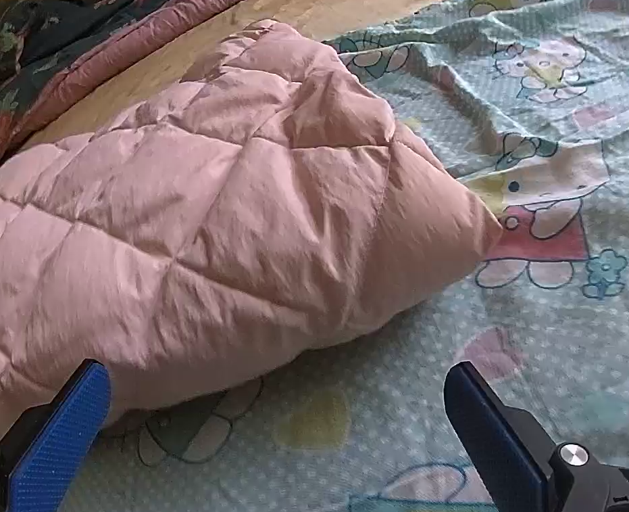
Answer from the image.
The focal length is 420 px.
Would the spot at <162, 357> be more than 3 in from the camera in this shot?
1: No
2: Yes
2
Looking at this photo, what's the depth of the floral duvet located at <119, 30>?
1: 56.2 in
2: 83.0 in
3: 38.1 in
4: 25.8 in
3
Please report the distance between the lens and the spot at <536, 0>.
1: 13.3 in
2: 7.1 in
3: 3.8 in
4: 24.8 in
1
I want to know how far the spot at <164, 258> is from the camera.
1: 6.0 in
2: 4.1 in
1
